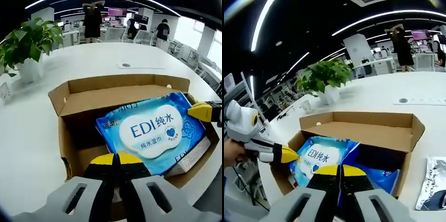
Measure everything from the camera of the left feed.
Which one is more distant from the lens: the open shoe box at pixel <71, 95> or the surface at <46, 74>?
the surface at <46, 74>
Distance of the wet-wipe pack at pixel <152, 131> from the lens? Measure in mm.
131 millimetres
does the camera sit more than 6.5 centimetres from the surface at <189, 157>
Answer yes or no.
yes
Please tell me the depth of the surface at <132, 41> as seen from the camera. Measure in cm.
224.3 centimetres
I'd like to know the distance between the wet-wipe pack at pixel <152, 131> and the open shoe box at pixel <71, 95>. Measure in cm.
22.1 centimetres
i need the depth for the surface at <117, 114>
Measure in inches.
5.8 inches
